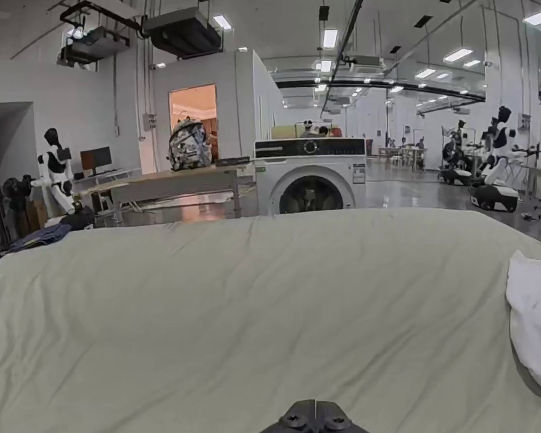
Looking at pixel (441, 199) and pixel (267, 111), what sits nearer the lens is pixel (441, 199).
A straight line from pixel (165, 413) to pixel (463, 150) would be 7.22 m long.
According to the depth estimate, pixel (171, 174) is 1.42 m from the camera.
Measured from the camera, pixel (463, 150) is 5.62 m away.
